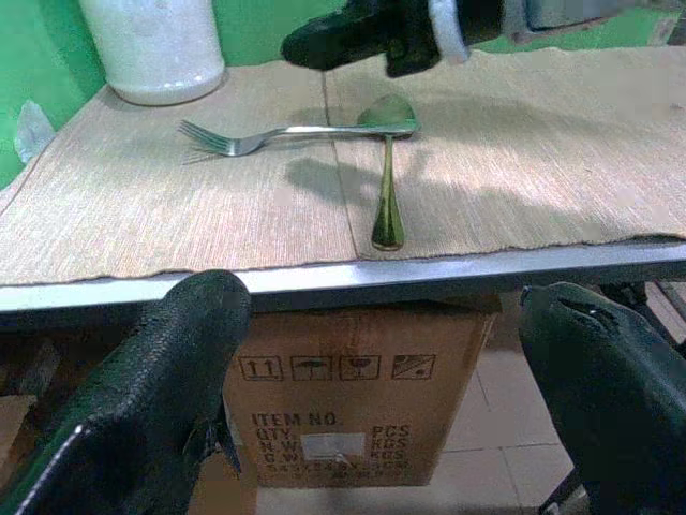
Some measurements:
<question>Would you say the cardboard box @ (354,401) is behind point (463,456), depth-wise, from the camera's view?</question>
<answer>no</answer>
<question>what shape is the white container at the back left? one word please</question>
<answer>cylindrical</answer>
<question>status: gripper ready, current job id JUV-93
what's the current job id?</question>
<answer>the current job id is JUV-93.</answer>
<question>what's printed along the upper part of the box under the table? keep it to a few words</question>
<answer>a row of black handling symbols</answer>
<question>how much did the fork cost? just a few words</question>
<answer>can't tell from the photo</answer>
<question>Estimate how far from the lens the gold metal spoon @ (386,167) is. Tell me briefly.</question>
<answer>Seen from the camera, the gold metal spoon @ (386,167) lies at a depth of 0.319 metres.</answer>
